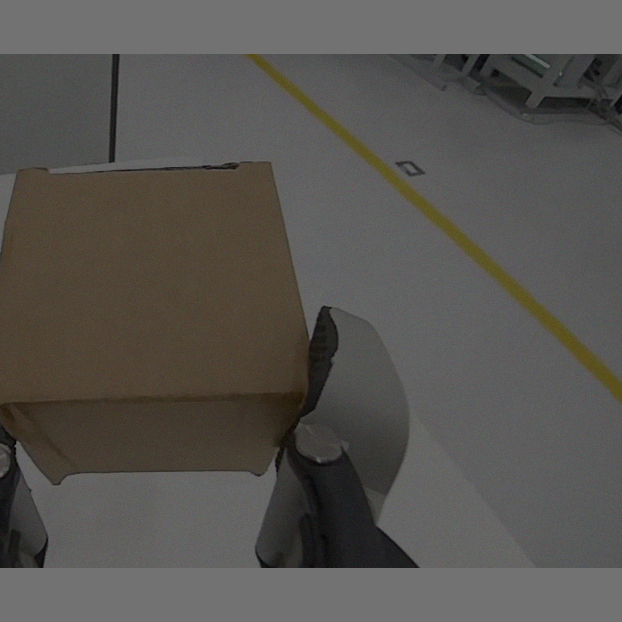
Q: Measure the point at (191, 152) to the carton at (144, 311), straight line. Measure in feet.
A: approx. 6.9 ft
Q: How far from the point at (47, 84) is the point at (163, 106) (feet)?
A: approx. 5.1 ft
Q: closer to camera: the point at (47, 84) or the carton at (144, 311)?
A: the carton at (144, 311)
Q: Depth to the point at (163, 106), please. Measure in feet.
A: approx. 7.3 ft
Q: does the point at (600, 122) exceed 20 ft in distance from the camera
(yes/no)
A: no
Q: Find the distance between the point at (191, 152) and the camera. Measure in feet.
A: approx. 6.6 ft
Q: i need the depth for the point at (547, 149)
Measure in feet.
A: approx. 10.6 ft
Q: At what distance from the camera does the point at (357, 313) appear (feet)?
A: approx. 5.4 ft
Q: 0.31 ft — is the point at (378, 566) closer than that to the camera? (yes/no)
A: yes
